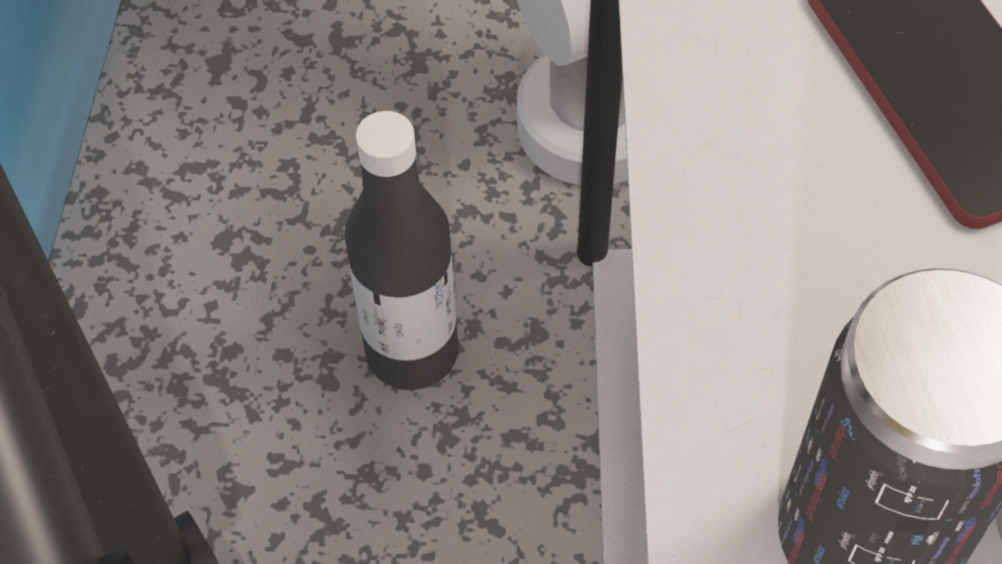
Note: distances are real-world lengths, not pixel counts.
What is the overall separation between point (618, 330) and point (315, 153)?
0.821 ft

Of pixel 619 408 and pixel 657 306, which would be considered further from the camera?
pixel 619 408

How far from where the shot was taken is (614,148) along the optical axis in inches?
37.72

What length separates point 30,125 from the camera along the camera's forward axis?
1.103 meters

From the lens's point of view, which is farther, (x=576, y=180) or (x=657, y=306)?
(x=576, y=180)

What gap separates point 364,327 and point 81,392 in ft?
1.065

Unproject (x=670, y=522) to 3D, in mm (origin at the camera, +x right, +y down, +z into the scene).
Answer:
(66, 94, 631)

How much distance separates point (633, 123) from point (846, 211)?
0.103 meters

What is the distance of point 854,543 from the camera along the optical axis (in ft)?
1.823

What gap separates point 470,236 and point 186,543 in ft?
1.065

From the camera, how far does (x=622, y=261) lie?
3.475 ft

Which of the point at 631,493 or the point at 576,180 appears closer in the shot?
the point at 631,493

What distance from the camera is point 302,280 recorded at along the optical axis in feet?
3.480

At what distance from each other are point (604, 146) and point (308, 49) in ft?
1.004

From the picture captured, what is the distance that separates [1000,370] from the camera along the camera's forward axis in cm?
49.8

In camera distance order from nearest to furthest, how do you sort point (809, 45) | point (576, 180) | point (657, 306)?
point (657, 306) → point (809, 45) → point (576, 180)

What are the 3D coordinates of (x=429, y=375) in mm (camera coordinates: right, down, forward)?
(-45, 59, 1007)

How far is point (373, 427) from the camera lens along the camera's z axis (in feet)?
3.296

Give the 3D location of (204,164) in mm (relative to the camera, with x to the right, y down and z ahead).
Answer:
(-205, -81, 1110)

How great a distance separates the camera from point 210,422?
1.008 metres

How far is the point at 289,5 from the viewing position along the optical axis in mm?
1184

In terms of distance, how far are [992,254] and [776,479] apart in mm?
146

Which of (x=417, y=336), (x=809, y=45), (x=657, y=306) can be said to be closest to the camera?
(x=657, y=306)
